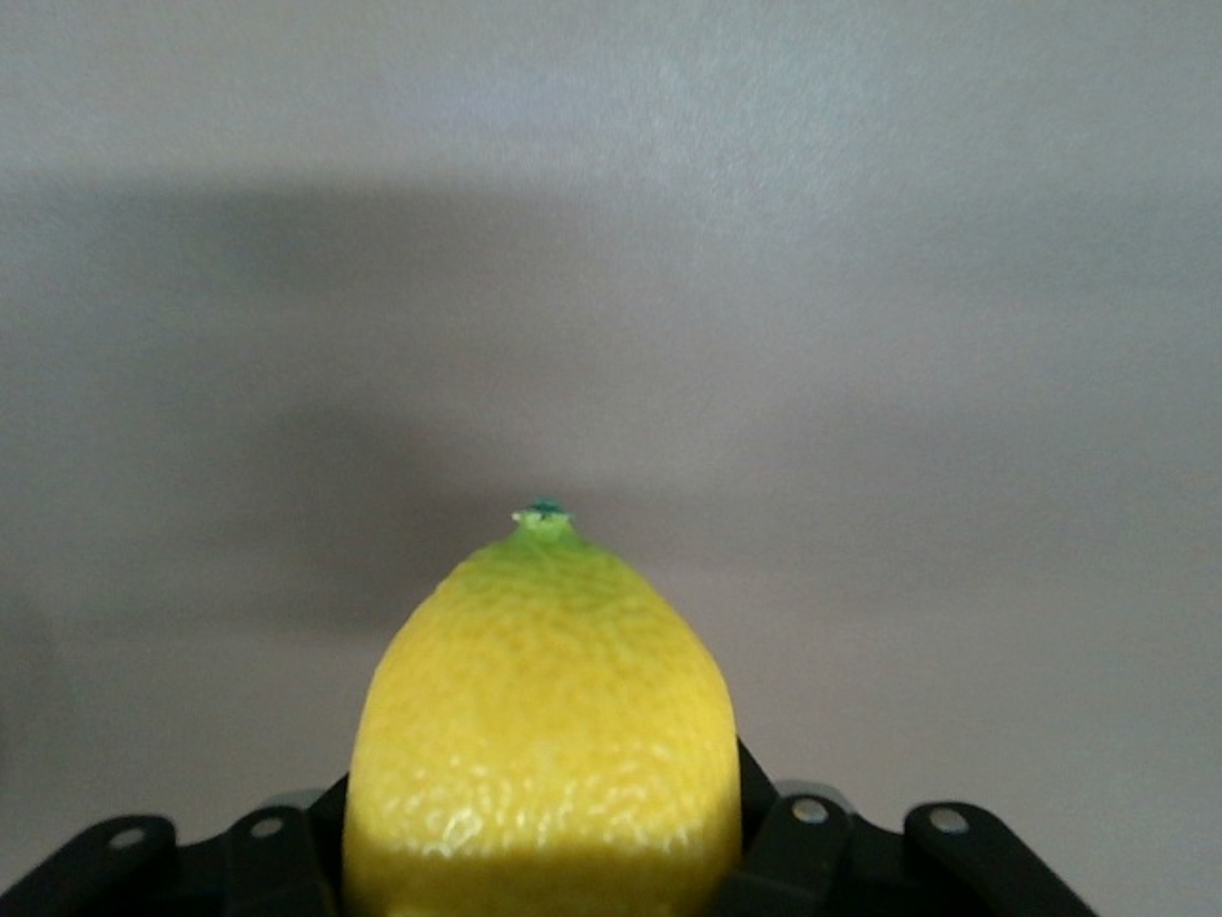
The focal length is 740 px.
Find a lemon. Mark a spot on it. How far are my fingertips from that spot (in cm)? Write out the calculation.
Where the fingertips would meet: pixel (567, 730), depth ≈ 16.4 cm
Lemon: pixel (545, 755), depth ≈ 9.5 cm
Forward = object depth - fingertip depth = 9.5 - 16.4 = -6.9 cm
Right of the fingertips ≈ 0.2 cm
Down from the fingertips ≈ -2.2 cm
Distance = sqrt(forward^2 + right^2 + down^2) = sqrt((-6.9)^2 + 0.2^2 + (-2.2)^2) = 7.2 cm
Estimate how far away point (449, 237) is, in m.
0.225
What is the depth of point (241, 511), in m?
0.250
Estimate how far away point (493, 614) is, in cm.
10.8
